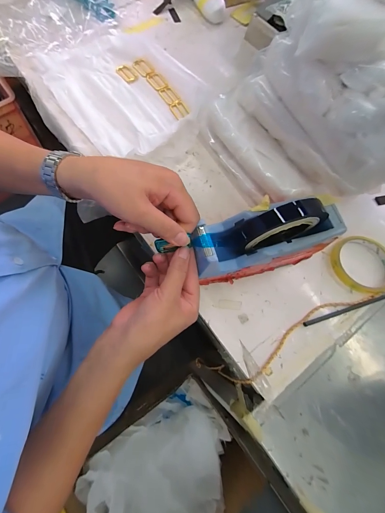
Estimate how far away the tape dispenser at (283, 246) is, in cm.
32.5
